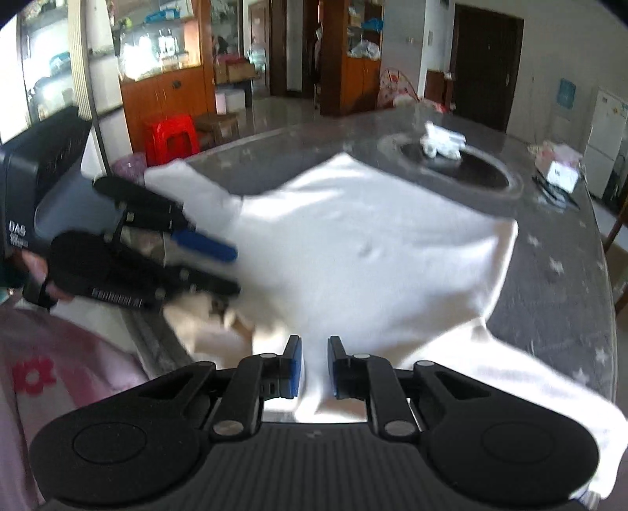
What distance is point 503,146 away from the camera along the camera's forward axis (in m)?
0.668

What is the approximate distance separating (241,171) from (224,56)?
4119mm

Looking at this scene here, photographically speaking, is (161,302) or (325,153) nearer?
(161,302)

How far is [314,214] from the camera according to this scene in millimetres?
320

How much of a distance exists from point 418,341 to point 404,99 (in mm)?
3482

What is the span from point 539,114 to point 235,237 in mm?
4480

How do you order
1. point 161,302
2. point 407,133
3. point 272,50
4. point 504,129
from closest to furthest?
point 161,302 → point 407,133 → point 504,129 → point 272,50

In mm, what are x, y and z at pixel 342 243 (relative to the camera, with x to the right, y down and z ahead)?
(28, -27, 281)

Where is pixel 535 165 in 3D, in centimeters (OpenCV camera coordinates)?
(58.1, -27.9, 56.0)

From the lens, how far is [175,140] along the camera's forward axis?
158.8 centimetres

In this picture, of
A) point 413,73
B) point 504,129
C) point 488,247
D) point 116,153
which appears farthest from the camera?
point 504,129

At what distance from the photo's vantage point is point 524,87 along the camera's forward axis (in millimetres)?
2605

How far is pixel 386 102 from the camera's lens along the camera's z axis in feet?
10.381

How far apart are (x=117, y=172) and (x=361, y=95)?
3.014 meters

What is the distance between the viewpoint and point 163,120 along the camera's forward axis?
1525 mm

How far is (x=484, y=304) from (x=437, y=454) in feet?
0.703

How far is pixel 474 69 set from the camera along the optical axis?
9.851 ft

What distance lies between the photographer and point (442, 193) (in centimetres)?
38.7

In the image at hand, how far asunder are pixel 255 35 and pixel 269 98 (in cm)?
130.1

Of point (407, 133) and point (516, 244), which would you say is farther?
point (407, 133)

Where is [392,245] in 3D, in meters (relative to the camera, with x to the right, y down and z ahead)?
(0.077, -0.026, 0.281)

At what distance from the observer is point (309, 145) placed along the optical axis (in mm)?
511

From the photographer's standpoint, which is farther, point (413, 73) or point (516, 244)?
point (413, 73)
